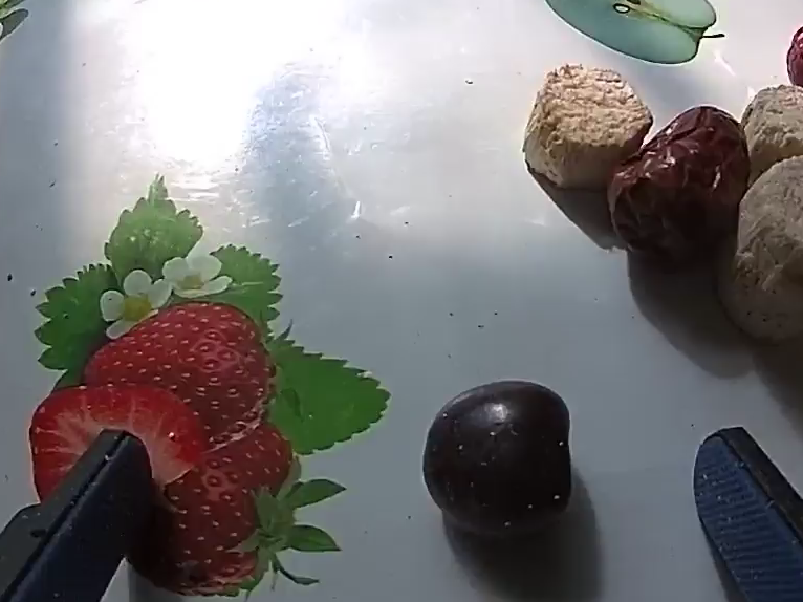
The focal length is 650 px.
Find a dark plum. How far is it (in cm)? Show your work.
Position in the image: (498, 459)
Edges: (422, 463), (571, 457)
Size in the image = sqrt((571 - 422)^2 + (463 - 457)^2) = 149 px
Real size ≈ 2.3 cm
Depth = focal length * real size / size in the image = 650 * 2.3 / 149 = 10.0 cm
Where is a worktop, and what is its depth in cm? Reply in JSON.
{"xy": [323, 84], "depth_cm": 16.7}
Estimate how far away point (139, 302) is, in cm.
13.0
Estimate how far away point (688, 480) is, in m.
0.107
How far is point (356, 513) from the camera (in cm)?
10.5
